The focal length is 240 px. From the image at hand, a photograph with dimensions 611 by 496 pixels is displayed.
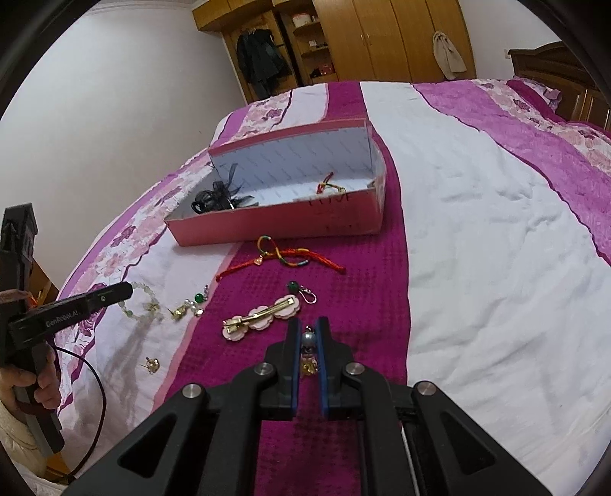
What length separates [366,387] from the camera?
0.063m

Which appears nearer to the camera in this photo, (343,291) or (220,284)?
(343,291)

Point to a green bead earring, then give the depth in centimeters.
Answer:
(302, 292), 18.7 centimeters

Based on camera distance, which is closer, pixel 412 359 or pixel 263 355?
pixel 412 359

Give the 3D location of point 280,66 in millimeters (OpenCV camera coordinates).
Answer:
(-298, -2381, 2041)

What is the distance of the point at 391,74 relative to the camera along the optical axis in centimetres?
170.4

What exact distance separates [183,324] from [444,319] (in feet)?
0.719

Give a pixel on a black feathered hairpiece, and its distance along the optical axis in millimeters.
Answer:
(218, 197), 289 millimeters

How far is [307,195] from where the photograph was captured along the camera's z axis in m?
0.303

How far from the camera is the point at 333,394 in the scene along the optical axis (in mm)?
65

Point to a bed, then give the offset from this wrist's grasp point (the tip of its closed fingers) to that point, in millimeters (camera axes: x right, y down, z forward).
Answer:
(477, 198), offset (198, -113, 80)

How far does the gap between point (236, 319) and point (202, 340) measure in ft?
0.134

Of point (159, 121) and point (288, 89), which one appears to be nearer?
point (159, 121)

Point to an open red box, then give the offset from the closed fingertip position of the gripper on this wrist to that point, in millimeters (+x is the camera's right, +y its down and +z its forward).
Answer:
[267, 223], offset (-39, -78, 104)

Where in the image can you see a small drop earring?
(307, 343)

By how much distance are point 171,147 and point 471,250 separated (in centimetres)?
226.0

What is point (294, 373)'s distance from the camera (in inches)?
2.95

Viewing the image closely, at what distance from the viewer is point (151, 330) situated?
0.661ft

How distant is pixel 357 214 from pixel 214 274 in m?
0.157

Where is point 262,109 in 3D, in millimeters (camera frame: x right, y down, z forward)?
(-232, -834, 1043)

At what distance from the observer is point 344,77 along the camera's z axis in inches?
73.41

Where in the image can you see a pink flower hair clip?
(260, 317)

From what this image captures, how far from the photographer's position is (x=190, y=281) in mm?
238
